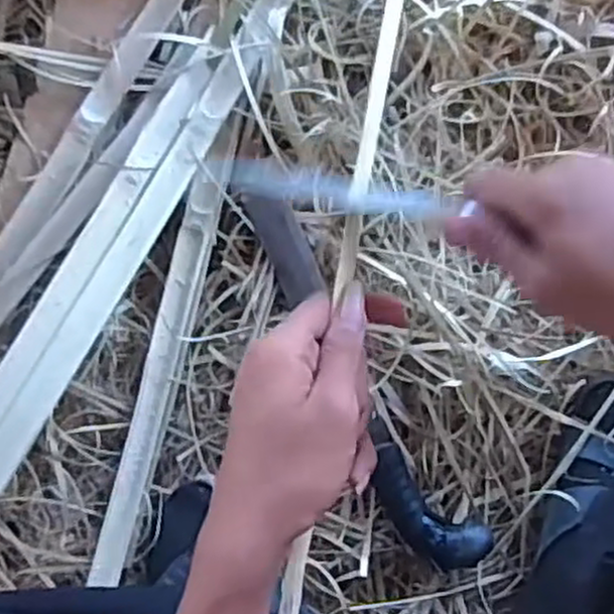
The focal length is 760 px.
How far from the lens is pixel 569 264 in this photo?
1.115 ft

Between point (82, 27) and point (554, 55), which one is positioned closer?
point (554, 55)

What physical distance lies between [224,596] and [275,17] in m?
0.499

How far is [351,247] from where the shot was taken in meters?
0.377

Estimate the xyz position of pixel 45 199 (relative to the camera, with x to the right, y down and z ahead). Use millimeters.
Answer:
(-222, -91, 692)

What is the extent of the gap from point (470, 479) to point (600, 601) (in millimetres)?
161

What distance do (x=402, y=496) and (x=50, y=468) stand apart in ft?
0.993

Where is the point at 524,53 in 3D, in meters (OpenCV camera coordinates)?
(0.185, -0.213, 0.647)

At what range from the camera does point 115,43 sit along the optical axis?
710 mm

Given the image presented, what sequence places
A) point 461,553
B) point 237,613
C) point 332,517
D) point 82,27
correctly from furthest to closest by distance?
point 82,27
point 332,517
point 461,553
point 237,613

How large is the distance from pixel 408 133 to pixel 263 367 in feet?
1.191

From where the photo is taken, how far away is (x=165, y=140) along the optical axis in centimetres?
67.7

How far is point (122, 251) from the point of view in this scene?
66.2cm

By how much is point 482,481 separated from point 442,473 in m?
0.036

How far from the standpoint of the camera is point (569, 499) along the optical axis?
0.587 meters

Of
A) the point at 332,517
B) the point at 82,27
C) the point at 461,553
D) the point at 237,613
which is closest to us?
the point at 237,613

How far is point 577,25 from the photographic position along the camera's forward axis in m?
0.633

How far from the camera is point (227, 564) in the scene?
0.316m

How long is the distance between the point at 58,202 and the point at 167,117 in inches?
4.70

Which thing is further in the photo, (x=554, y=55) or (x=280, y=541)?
(x=554, y=55)

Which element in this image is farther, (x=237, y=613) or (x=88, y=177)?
(x=88, y=177)

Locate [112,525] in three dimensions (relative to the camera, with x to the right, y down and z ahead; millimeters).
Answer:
(-165, 187, 653)

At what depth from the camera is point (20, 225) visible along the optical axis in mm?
688
